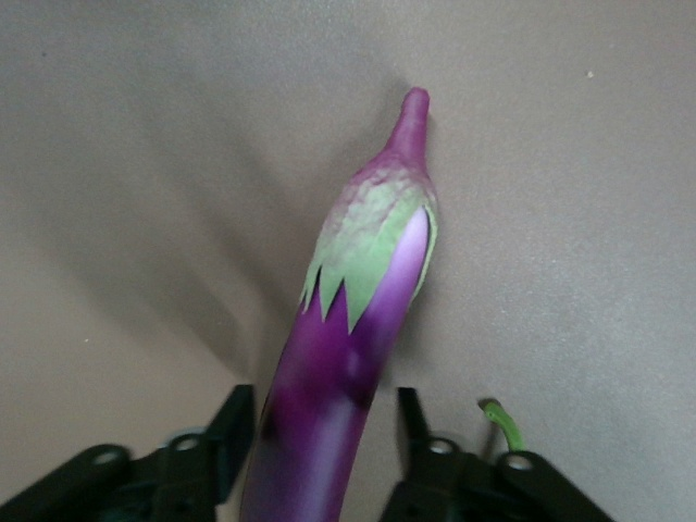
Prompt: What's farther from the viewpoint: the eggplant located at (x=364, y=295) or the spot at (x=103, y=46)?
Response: the spot at (x=103, y=46)

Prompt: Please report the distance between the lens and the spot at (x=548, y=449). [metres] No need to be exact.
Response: 0.17 m

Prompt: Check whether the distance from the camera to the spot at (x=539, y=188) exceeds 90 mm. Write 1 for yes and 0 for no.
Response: 1

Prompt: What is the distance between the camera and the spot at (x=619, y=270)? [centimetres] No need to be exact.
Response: 15 cm

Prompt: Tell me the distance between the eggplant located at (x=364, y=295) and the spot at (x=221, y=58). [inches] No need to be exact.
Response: 4 in

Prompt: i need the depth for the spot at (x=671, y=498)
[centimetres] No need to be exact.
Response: 17 cm

